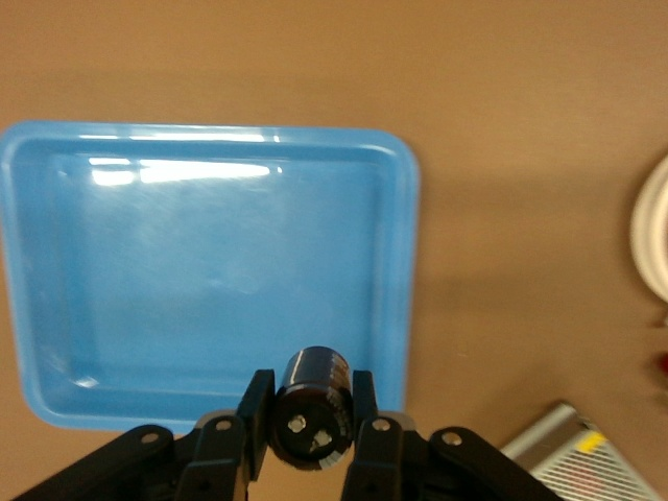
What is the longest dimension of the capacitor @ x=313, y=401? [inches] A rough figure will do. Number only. 2
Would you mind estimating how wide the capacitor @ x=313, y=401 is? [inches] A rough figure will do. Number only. 1
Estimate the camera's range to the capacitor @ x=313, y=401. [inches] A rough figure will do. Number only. 5
